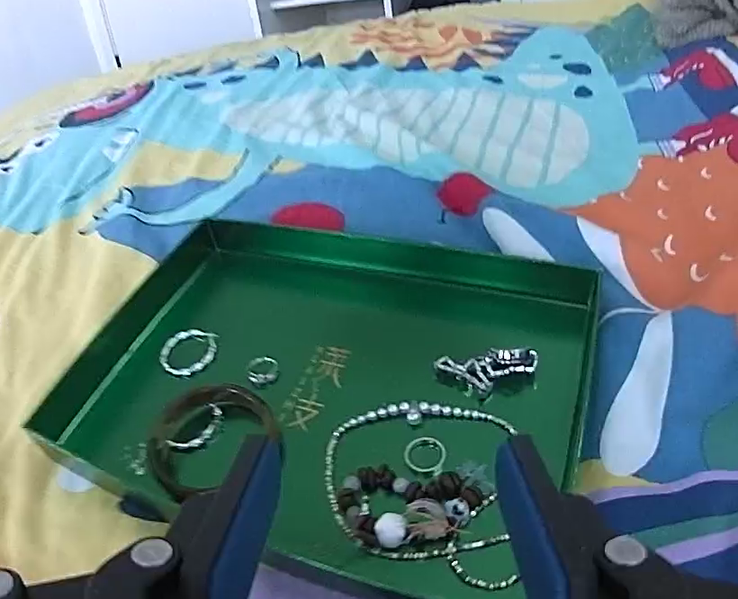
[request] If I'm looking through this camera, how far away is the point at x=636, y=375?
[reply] approx. 27.8 centimeters
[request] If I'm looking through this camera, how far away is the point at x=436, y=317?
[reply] approx. 35.3 centimeters
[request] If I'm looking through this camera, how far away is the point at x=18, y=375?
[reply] approx. 36.5 centimeters
